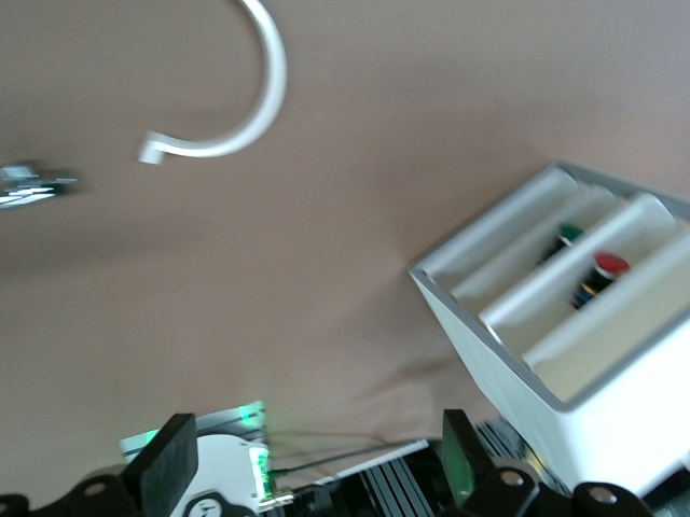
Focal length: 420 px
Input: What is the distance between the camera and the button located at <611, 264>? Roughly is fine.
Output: Roughly 49 centimeters.
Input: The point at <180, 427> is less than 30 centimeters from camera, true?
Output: Yes.
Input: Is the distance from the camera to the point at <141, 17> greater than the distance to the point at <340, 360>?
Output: No.
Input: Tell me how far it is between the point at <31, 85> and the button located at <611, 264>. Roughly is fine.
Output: Roughly 61 centimeters.
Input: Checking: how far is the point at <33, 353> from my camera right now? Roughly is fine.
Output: Roughly 46 centimeters.
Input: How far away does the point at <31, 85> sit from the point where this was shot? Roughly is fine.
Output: Roughly 35 centimeters.
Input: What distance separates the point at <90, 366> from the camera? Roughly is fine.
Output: Roughly 49 centimeters.
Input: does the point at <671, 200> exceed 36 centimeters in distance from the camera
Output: Yes.
